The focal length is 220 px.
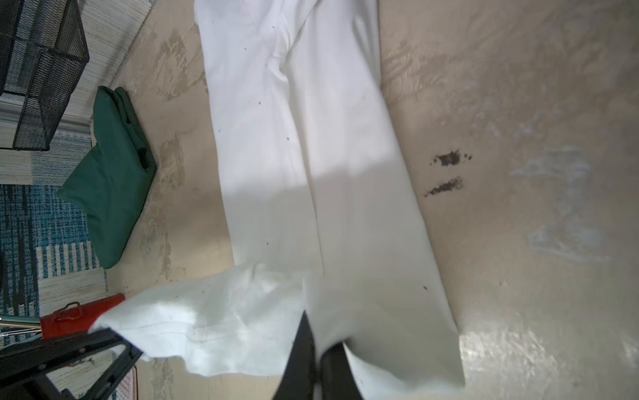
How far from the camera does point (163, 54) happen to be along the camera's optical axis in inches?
14.47

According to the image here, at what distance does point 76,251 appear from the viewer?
57.0 cm

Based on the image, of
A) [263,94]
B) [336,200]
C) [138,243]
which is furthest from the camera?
[138,243]

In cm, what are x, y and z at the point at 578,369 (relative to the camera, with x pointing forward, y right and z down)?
(12.1, 14.2, 8.6)

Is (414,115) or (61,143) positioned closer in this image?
(414,115)

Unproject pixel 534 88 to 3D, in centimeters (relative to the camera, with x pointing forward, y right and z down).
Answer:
(12.8, 12.5, -5.9)

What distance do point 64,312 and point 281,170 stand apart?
52.9 centimetres

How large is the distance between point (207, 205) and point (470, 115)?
30.3cm

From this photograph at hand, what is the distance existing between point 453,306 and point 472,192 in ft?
0.24

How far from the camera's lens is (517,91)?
132 millimetres

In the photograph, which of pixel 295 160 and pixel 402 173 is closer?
pixel 402 173

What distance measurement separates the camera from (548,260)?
12.6 cm

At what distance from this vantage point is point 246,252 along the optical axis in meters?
0.26

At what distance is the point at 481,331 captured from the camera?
0.470 feet

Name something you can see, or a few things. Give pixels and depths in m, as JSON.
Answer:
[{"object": "dark green t-shirt", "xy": [110, 180], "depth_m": 0.450}]

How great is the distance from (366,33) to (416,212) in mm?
131

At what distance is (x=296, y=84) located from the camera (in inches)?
8.17

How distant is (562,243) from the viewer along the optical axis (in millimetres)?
123
